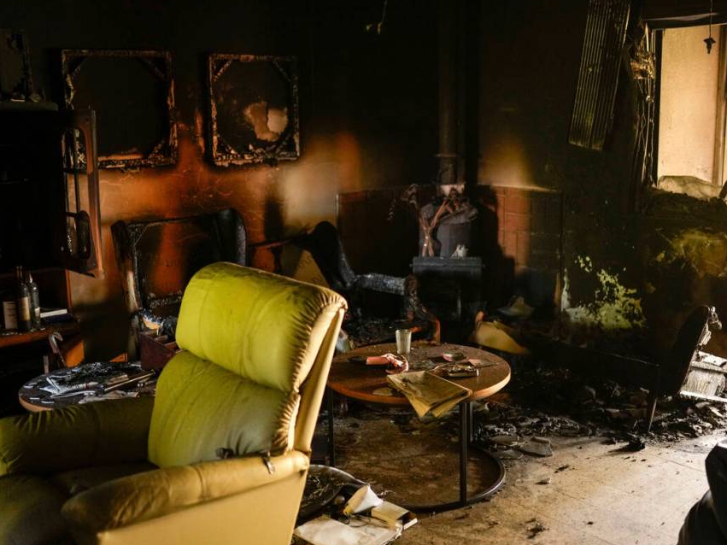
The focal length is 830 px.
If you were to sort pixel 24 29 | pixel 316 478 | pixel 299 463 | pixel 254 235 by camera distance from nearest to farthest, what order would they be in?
pixel 299 463 → pixel 316 478 → pixel 24 29 → pixel 254 235

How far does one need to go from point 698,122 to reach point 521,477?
336 centimetres

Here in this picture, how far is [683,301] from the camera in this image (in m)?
5.51

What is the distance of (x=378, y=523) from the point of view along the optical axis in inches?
130

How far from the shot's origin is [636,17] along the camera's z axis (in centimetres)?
548

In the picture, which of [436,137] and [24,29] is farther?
[436,137]

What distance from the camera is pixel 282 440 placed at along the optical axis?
2.86 meters

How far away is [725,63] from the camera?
608 cm

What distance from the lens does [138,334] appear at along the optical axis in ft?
16.5

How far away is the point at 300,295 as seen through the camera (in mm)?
2895

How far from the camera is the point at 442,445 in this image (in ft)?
15.3

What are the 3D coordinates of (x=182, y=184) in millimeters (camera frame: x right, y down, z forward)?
(-1243, -601, 5670)

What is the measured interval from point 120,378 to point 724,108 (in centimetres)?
470

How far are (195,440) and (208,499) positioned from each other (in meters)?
0.38

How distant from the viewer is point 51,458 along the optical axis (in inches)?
124

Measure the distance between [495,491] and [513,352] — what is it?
1.99 metres

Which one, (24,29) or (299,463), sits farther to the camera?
(24,29)

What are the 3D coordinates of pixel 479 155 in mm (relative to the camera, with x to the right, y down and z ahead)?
(932, -943, 6678)

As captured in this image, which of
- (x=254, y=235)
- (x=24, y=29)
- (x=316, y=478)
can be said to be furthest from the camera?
(x=254, y=235)

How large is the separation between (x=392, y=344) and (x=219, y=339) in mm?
1585

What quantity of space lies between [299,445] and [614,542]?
1.52 m

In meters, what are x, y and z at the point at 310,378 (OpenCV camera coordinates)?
(-0.19, 0.38, 2.93)

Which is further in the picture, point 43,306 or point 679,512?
point 43,306
